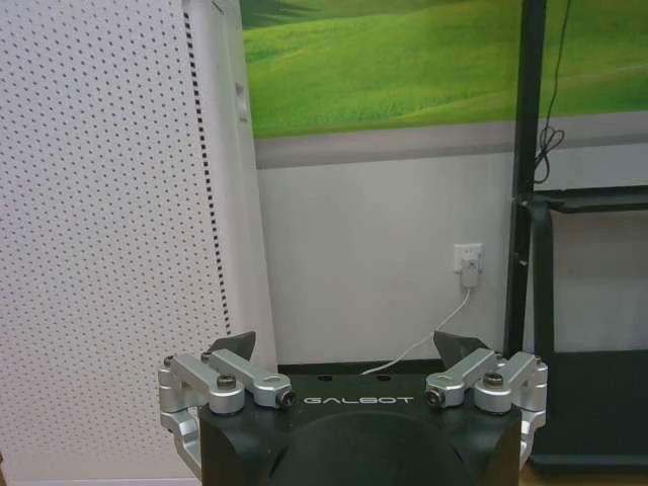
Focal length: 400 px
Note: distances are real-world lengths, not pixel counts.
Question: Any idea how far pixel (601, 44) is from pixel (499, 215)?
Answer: About 0.488 metres, straight-line.

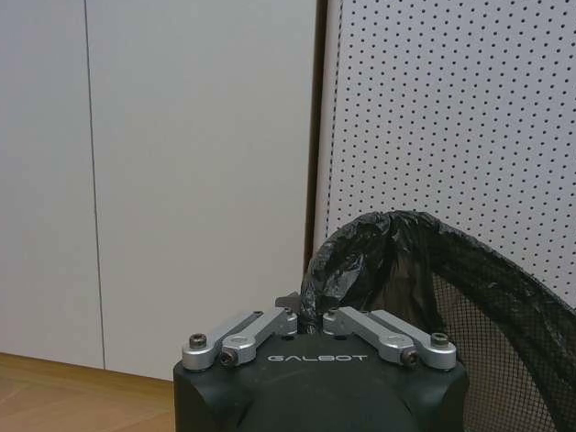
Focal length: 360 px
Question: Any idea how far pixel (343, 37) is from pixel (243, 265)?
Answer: About 0.407 metres, straight-line.

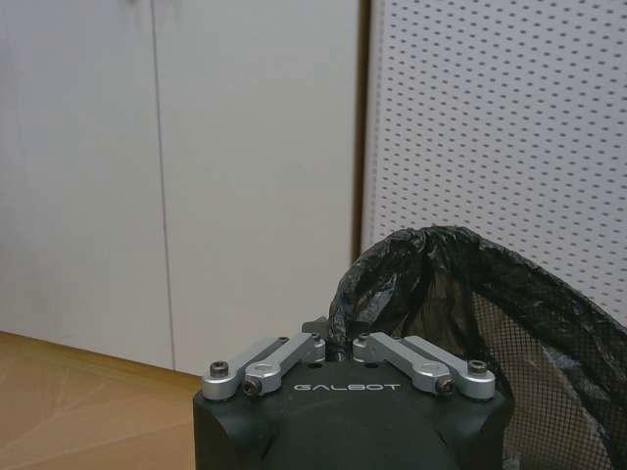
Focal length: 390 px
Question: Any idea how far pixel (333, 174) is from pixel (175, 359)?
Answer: About 0.532 metres, straight-line.

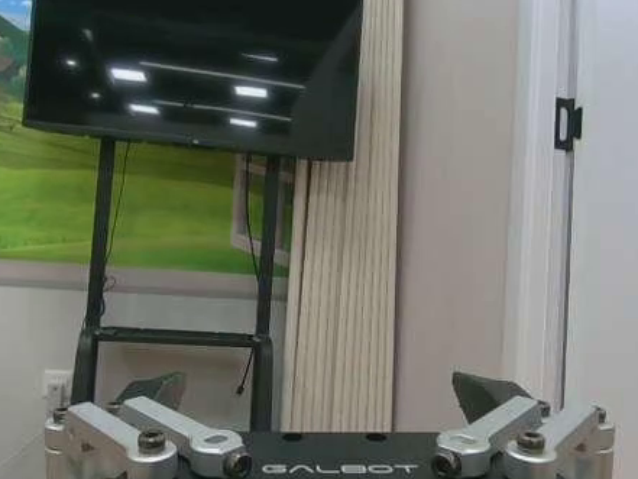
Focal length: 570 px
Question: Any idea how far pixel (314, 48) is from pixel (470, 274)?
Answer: About 0.811 metres, straight-line.

